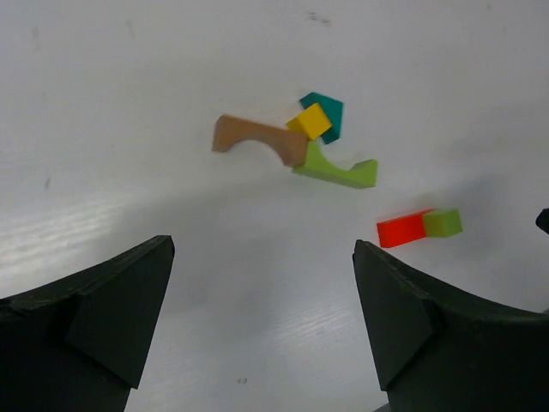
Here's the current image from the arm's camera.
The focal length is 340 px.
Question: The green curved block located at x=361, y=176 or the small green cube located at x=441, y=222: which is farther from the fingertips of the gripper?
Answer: the small green cube

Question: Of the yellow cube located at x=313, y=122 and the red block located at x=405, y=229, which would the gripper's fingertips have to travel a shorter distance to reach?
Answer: the yellow cube

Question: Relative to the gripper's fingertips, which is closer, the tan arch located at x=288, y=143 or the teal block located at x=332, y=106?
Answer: the tan arch

